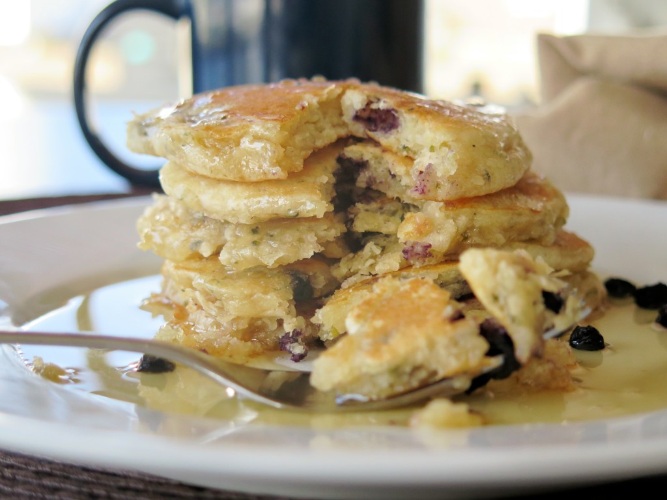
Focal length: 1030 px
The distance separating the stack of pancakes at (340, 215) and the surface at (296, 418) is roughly 3 in.
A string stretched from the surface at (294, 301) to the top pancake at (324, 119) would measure 2 in.
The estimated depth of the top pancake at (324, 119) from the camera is 10 in.
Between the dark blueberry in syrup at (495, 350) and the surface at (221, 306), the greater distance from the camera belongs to the surface at (221, 306).
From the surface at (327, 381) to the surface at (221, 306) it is 2 in.
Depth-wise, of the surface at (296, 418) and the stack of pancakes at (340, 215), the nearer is the surface at (296, 418).
